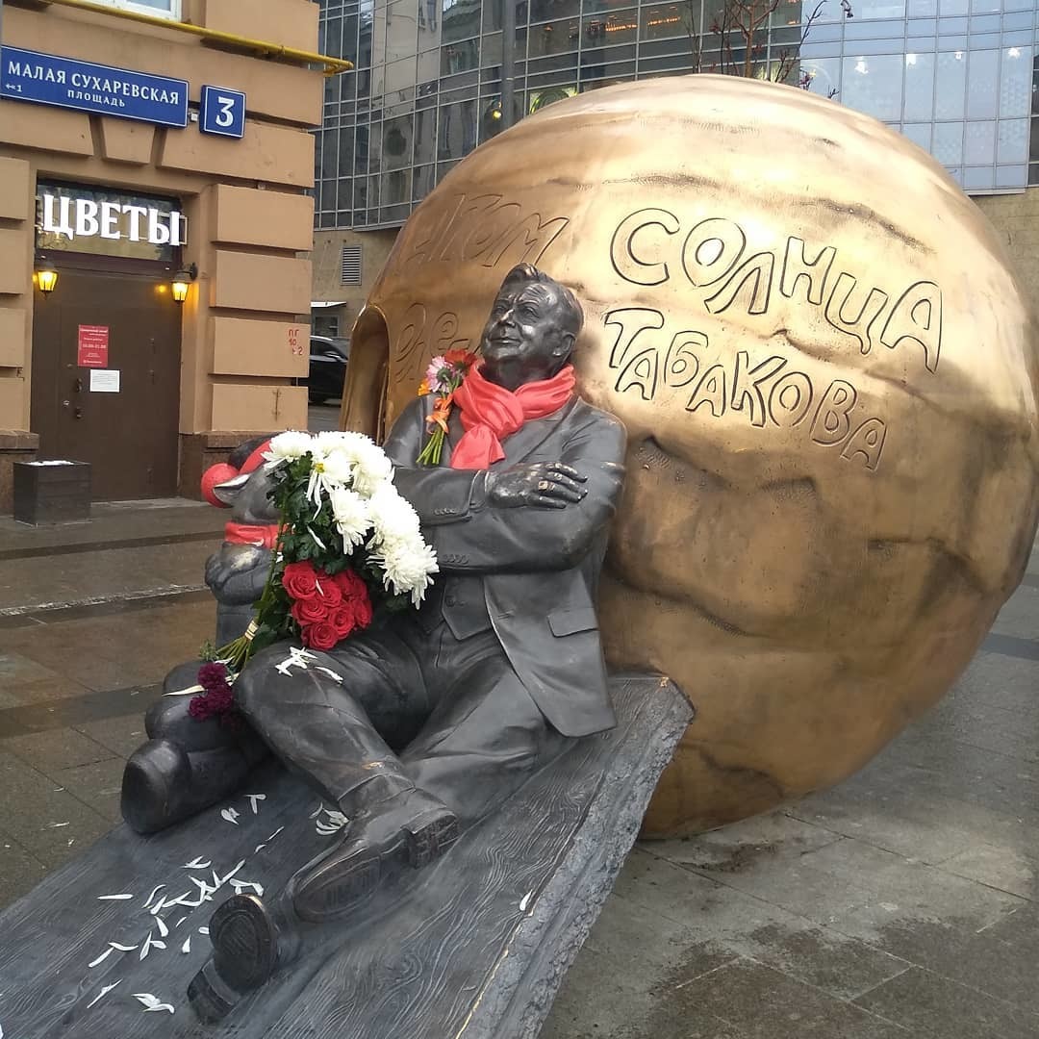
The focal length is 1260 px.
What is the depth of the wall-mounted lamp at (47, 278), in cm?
1252.3
